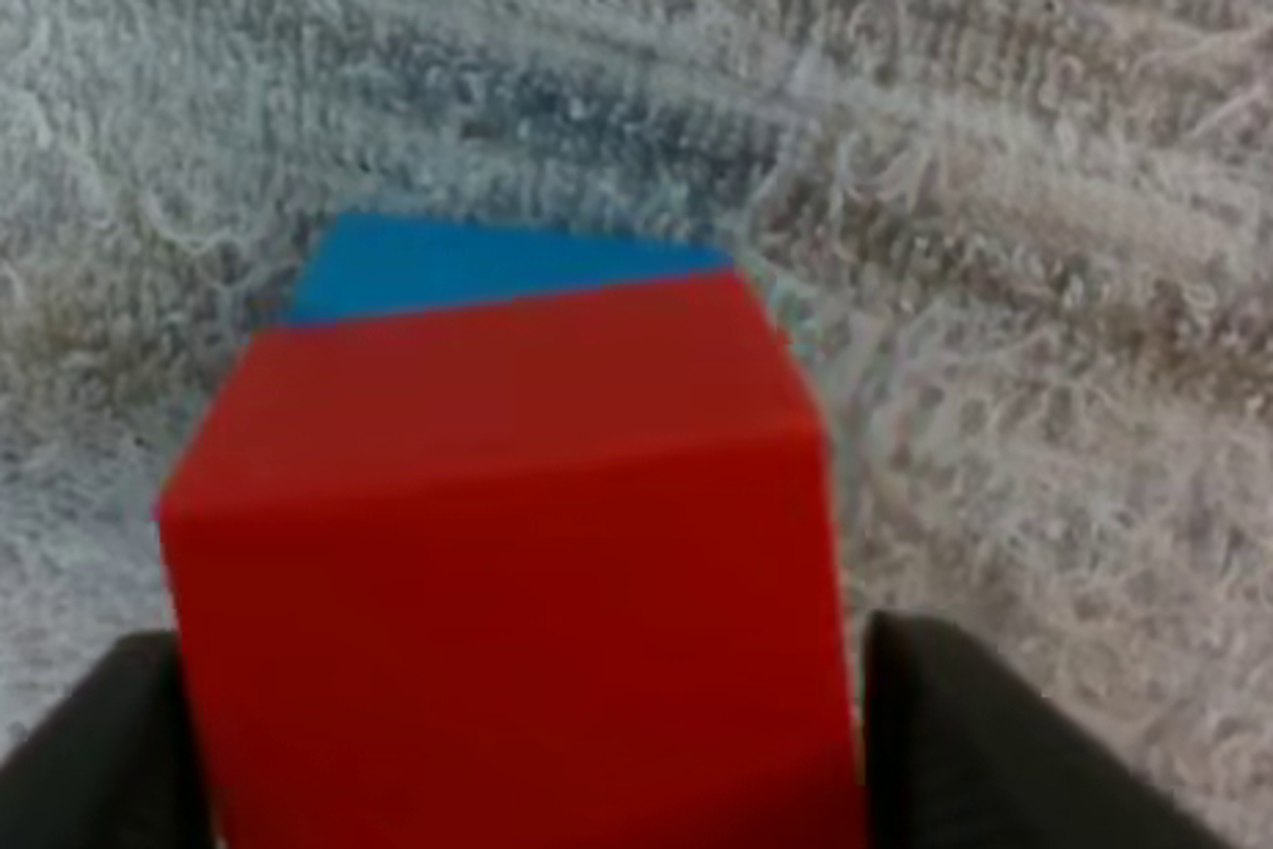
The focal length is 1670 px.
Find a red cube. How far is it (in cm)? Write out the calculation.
Location: (500, 555)
Opposite edges: (189, 682), (838, 610)
Size in the image = sqrt((838 - 189)^2 + (682 - 610)^2) = 653 px
Real size: about 4.2 cm
Depth = focal length * real size / size in the image = 1670 * 4.2 / 653 = 10.7 cm
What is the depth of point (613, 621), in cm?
11.0
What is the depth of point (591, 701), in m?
0.111
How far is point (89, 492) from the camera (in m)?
0.180
